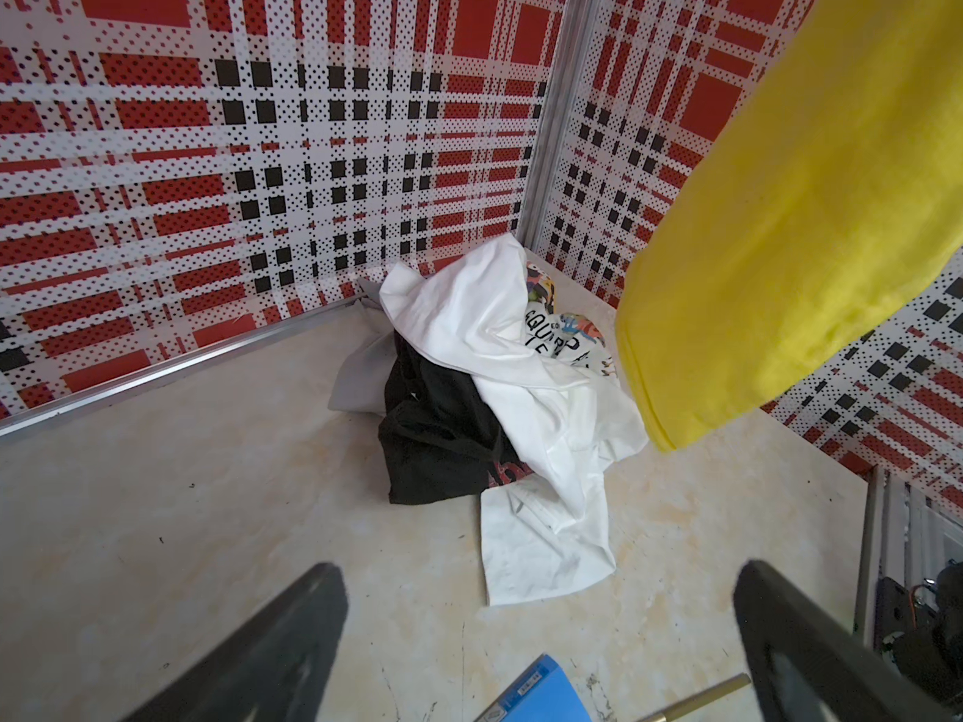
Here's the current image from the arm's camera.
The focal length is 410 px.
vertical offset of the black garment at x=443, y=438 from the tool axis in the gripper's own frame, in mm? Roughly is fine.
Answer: 139 down
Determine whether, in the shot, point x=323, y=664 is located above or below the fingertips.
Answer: below
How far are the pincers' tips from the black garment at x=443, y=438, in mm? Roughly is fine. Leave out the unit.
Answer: 283
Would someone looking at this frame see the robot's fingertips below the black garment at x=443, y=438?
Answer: yes
